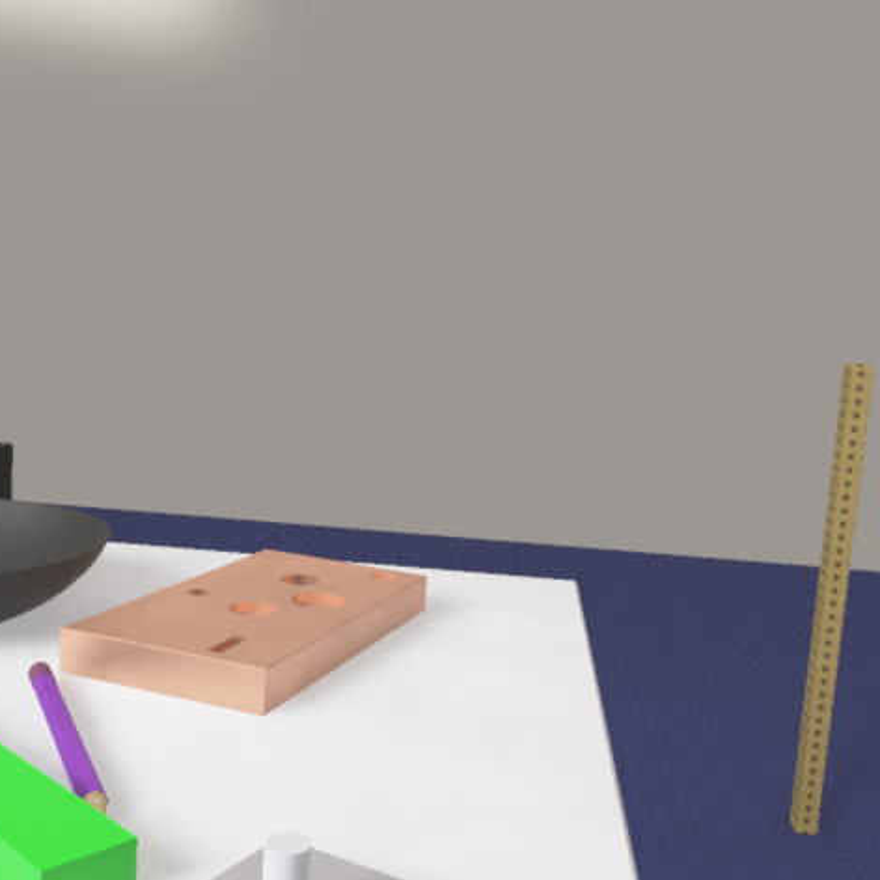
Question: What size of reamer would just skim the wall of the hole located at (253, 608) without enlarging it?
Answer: 0.9 in

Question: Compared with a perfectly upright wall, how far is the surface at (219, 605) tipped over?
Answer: 90°

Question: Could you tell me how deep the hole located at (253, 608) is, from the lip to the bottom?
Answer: 0.2 in

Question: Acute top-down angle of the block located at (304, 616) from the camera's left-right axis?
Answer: 69°

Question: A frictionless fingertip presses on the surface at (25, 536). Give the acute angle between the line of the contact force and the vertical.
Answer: 49°

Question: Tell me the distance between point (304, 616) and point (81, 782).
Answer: 6.9 in

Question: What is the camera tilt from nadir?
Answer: 82°

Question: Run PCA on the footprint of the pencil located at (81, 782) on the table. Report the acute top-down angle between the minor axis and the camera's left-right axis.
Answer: 27°

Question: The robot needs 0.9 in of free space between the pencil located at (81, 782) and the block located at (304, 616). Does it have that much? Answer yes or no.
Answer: no

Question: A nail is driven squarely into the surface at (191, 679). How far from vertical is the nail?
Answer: 90°

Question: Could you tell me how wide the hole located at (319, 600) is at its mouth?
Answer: 1.1 in

